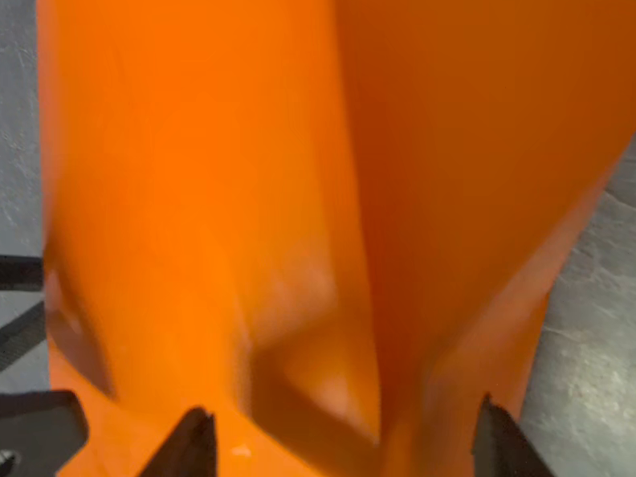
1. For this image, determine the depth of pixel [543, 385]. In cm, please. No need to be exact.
16 centimeters
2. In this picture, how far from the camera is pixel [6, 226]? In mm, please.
447 millimeters
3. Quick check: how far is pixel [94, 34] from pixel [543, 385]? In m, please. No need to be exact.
0.14 meters
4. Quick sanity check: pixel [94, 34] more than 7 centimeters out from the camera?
yep
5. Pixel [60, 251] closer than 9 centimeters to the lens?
nope
